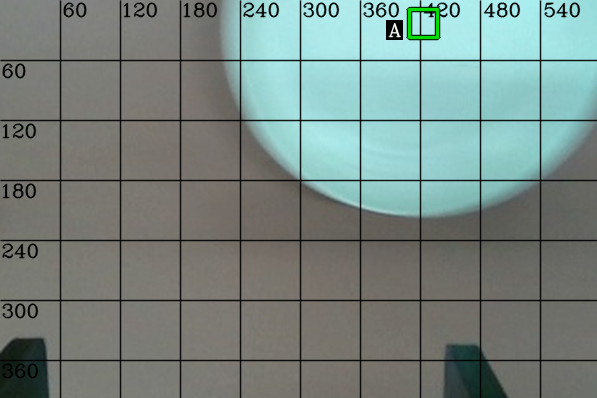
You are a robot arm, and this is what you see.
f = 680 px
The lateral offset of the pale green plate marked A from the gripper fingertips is 9.0 centimeters to the right.
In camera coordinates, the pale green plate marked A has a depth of 40.9 centimeters.
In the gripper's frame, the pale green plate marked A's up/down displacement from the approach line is 8.3 centimeters up.
